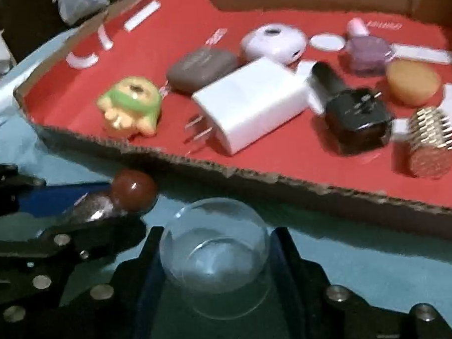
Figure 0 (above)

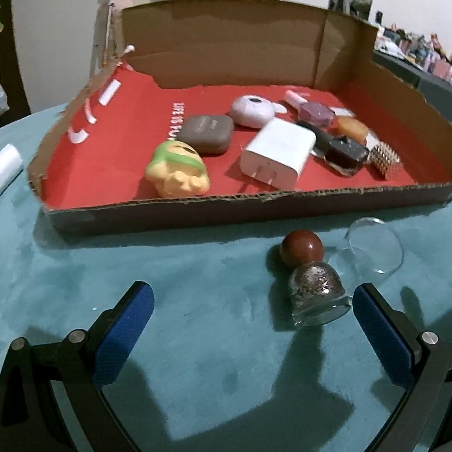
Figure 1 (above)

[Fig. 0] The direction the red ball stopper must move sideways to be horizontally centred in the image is right.
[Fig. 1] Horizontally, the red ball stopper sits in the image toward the right.
